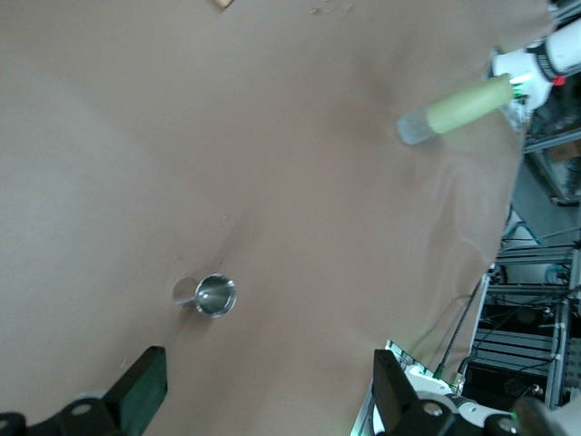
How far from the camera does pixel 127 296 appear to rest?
449 millimetres

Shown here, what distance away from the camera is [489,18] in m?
1.123

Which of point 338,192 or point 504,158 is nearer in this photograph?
point 338,192

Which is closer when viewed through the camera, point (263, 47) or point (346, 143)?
point (263, 47)

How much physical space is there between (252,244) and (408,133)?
449 mm

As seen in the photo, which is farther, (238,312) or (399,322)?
(399,322)

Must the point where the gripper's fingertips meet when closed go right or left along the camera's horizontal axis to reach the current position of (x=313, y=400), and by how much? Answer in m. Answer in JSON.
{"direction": "right", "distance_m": 0.043}

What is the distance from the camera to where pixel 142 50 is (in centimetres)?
50.3

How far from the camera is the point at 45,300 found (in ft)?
1.317

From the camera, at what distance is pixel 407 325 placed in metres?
0.719

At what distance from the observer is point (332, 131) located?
683 mm

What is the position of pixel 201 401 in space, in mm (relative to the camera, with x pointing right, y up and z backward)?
(-126, -246, -479)

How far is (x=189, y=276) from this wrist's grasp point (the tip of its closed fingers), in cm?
35.8

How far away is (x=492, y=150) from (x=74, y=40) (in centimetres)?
102.8

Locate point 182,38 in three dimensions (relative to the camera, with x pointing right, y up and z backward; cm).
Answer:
(-17.1, 28.3, -53.9)

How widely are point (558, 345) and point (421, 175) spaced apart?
0.952 m

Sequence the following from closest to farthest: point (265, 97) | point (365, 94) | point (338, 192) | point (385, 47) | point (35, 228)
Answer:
1. point (35, 228)
2. point (265, 97)
3. point (338, 192)
4. point (365, 94)
5. point (385, 47)

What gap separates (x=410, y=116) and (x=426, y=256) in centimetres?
30.9

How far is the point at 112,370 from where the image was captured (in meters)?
0.428

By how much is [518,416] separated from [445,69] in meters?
0.828

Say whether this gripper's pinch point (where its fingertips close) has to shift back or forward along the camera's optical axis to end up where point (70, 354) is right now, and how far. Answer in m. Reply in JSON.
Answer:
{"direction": "forward", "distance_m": 0.243}

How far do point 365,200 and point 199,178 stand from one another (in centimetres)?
33.8

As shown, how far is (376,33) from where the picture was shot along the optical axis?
2.622 feet

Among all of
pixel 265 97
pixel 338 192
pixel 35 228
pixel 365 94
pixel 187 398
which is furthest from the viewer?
pixel 365 94

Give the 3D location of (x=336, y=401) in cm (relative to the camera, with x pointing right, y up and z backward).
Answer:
(7.3, -30.7, -59.9)

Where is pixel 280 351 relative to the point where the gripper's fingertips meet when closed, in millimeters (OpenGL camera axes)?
(-11, -144, -391)

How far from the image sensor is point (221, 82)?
1.852 ft
